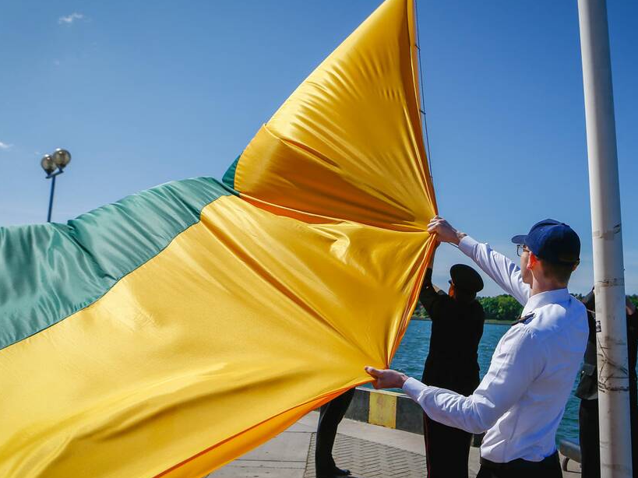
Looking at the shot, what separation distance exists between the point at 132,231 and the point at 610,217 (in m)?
2.97

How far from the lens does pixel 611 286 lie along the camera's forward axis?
8.71 feet

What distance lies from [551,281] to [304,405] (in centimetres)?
118

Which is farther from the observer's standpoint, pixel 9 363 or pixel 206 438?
pixel 9 363

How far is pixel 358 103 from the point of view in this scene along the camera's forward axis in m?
4.26

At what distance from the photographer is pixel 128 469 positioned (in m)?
2.24

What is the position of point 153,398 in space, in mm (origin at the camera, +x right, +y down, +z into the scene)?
(-708, 688, 2445)

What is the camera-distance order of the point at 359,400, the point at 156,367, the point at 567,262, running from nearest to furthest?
the point at 567,262 → the point at 156,367 → the point at 359,400

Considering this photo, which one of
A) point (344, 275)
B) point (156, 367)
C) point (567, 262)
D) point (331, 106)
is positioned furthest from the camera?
point (331, 106)

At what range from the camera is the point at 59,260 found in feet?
11.9

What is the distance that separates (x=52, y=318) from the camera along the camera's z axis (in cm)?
317

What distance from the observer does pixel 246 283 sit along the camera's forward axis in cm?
332

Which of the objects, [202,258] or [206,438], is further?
[202,258]

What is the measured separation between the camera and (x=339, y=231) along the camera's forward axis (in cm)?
360

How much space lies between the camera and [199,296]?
3.22 m

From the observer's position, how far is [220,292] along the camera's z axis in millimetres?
3250

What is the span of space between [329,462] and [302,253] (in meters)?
2.94

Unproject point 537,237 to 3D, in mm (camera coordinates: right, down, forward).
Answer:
(906, -5, 2293)

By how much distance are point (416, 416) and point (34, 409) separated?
6149 mm

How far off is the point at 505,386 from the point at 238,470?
455 cm

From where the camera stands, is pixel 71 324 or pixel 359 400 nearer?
pixel 71 324

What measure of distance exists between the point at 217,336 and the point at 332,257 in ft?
2.84

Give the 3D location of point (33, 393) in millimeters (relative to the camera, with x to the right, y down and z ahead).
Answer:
(-1300, 704, 2615)
